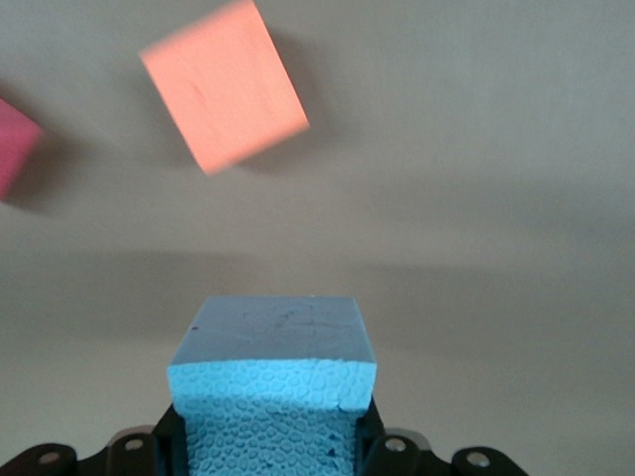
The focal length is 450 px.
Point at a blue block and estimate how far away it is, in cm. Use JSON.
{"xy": [271, 375], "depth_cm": 13.0}
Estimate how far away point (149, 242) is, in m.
0.30
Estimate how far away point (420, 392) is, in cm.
34.1
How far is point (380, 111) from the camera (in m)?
0.28
